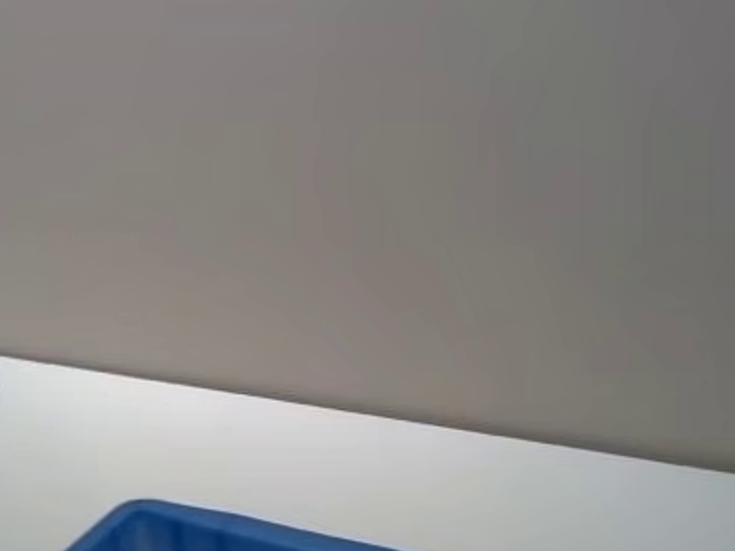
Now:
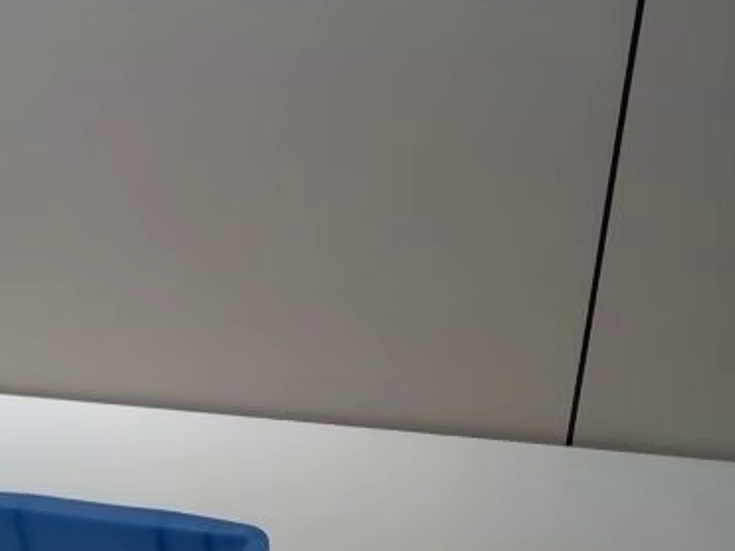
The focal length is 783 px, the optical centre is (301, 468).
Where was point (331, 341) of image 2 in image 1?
[548, 350]
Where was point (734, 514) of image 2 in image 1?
out of view
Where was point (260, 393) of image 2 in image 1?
[459, 401]
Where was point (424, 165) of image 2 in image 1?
[689, 153]
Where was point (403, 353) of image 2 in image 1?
[632, 368]
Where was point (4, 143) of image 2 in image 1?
[210, 121]
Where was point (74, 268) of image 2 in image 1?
[269, 256]
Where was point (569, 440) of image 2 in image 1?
out of view
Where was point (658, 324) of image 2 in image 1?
out of view
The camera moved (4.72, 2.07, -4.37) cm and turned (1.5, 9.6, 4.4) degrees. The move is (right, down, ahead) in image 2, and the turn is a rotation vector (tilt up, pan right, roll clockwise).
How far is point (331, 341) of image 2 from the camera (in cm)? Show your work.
In image 1: (548, 350)
Lens distortion: small
Corrected for the turn = (548, 350) rotated by (-1.5, -9.6, -4.4) degrees = (401, 362)
Disparity in x = 401 - 331 = 70 px
Pixels from centre = 401 - 301 = 100 px
Depth = (focal length · move right - pixels from centre · move ahead) / disparity = (783 · 4.72 - 100 · (-4.37)) / 70 = (3695.76 - (-437)) / 70 = 4132.76 / 70 = 59.0 cm
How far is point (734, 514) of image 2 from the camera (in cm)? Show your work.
In image 1: out of view, so can't triangulate
Estimated depth ≈ 49.2 cm
